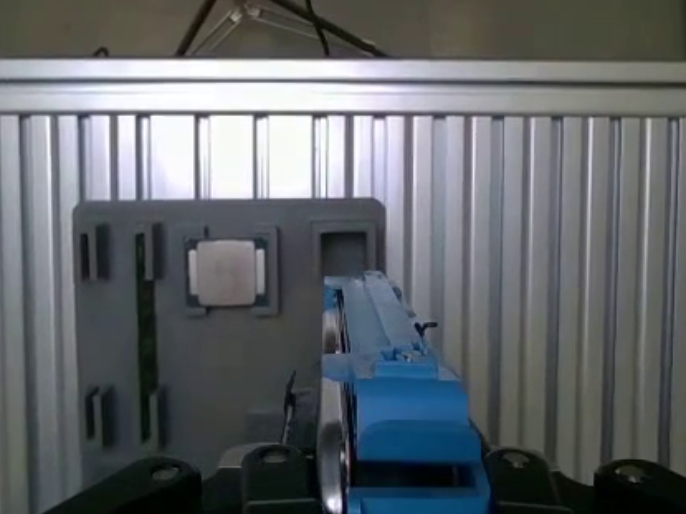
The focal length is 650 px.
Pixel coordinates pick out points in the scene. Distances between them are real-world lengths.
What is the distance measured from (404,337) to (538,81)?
342 mm

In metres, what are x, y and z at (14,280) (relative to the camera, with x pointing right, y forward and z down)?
(-0.223, 0.432, 0.016)

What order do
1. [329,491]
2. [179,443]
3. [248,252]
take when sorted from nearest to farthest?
[329,491] < [248,252] < [179,443]

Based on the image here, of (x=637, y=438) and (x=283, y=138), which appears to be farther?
(x=637, y=438)

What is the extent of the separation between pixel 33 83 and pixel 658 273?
442mm

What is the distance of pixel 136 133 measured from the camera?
42.4 cm

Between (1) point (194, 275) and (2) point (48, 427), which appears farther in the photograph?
(2) point (48, 427)

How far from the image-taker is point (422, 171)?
17.11 inches

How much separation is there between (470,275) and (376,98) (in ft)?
0.444

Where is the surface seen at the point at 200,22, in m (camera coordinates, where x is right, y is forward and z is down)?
(-0.208, 0.917, -0.343)

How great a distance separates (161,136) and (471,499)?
1.232 ft

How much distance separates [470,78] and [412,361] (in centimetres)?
34.5

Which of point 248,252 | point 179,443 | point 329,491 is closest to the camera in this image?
point 329,491

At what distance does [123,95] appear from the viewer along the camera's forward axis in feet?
1.380

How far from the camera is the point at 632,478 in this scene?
10.5cm

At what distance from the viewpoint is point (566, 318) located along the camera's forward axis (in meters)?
0.449

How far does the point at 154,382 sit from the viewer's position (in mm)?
430

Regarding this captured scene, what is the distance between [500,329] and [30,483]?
1.114ft

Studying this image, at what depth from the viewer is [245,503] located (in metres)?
0.091

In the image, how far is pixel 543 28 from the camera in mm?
1194

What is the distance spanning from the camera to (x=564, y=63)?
0.428 metres

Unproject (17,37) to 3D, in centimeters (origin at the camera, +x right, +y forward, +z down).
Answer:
(-61.2, 116.6, -41.2)

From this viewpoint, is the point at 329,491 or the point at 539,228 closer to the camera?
the point at 329,491
